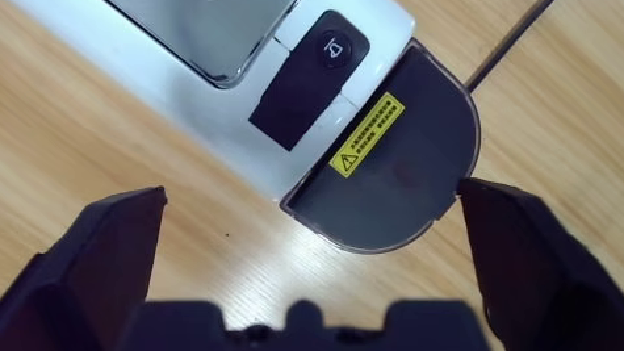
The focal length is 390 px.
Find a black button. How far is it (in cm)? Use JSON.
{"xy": [335, 46], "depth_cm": 13.6}
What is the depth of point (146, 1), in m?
0.134
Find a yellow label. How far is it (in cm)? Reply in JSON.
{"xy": [367, 134], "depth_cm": 19.4}
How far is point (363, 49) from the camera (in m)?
0.138
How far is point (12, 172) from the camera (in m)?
0.352
